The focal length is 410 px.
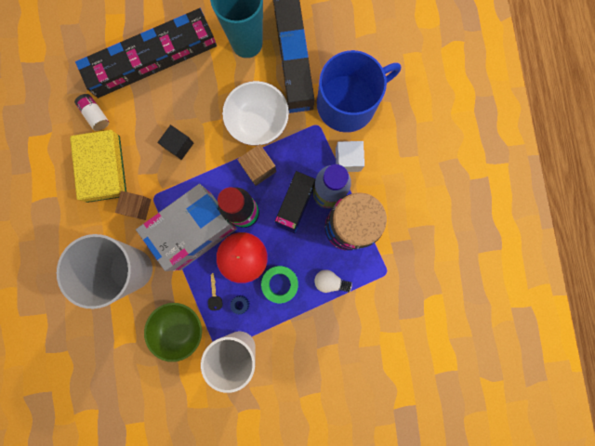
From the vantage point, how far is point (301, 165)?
62.1cm

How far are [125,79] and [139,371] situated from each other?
0.434m

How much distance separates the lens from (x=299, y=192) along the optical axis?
1.745ft

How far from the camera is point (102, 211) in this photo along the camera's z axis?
614 millimetres

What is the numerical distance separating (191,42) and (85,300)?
0.392 m

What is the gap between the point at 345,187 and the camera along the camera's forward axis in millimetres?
510

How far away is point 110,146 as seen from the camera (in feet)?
1.952

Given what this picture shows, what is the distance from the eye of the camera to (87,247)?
527 mm

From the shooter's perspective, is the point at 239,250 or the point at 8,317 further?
the point at 8,317

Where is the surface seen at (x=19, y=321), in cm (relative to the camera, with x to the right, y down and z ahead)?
(-40.9, 14.6, 59.9)

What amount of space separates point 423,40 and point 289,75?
0.228 meters

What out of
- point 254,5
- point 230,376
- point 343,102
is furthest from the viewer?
point 343,102

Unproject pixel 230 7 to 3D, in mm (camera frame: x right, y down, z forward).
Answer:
(-96, -308, 582)

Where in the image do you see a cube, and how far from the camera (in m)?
[257,164], 0.581 m

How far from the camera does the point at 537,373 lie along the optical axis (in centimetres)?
59.3

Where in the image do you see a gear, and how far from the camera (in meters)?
(236, 308), 0.588 meters

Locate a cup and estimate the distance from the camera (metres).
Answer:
(100, 270), 0.578 metres

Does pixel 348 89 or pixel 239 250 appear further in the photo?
pixel 348 89

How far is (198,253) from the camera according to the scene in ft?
1.887

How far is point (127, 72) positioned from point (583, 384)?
80.8cm

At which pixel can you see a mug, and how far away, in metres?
(352, 89), 0.629 metres
